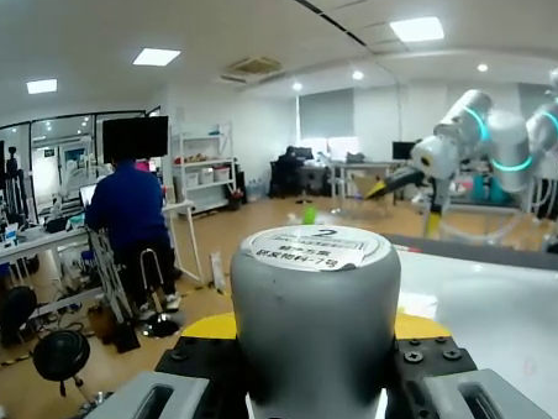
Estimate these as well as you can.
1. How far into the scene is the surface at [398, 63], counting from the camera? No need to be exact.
Approximately 11 ft
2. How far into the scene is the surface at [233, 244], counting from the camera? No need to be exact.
Approximately 11 ft
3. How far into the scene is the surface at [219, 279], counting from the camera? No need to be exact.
Approximately 7 ft
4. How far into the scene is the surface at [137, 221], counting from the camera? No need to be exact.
Approximately 4 ft
